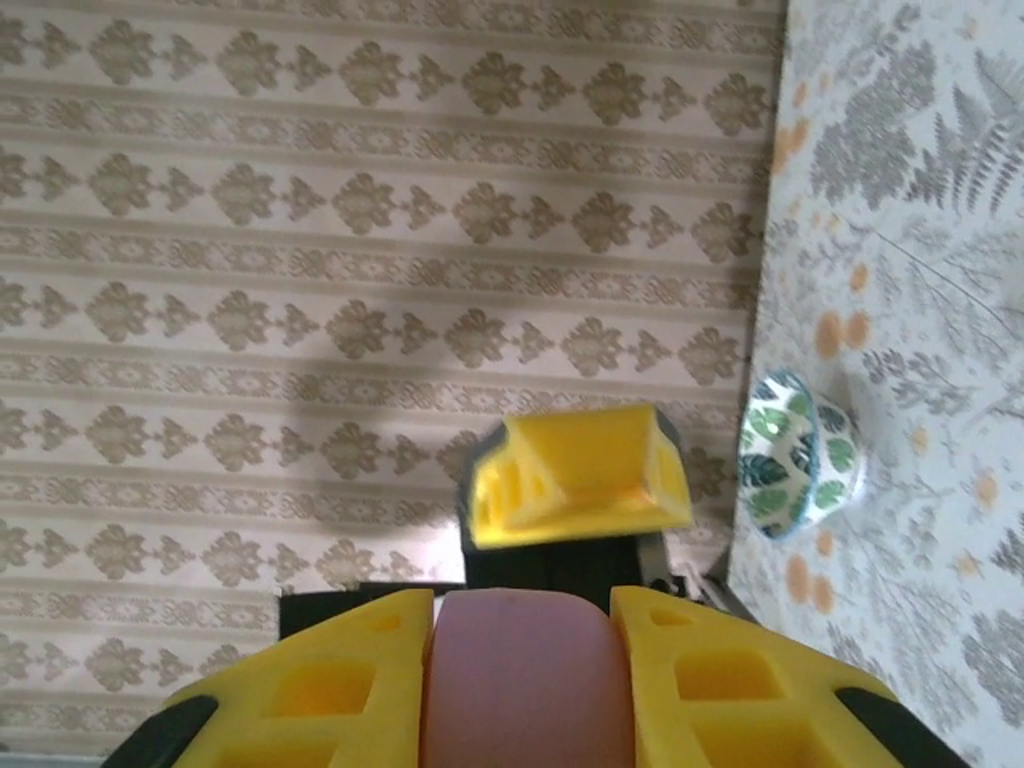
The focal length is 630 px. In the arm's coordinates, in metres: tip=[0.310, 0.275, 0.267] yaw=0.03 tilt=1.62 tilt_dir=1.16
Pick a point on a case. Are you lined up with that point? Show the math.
Case: at (520, 672)
Where the gripper would land if lowered straight down: right of the picture
Offset right in the picture ≈ 0.002 m
Offset up in the picture ≈ -0.023 m
Picture right, in the arm's axes = (cos(yaw), sin(yaw)) = (cos(0.03), sin(0.03)) = (1.000, 0.030)
Picture up, in the arm's axes = (-sin(yaw), cos(yaw)) = (-0.030, 1.000)
Move = offset right × picture right + offset up × picture up = 0.002 × (1.000, 0.030) + (-0.023) × (-0.030, 1.000) = (0.003, -0.023) m
Goal = tip + move = (0.310, 0.275) + (0.003, -0.023) = (0.313, 0.252) m
Distance to move = √(0.003² + (-0.023)²) = 0.023 m
Lined up (within 0.02 m)? 0.023 ≥ 0.02, so no
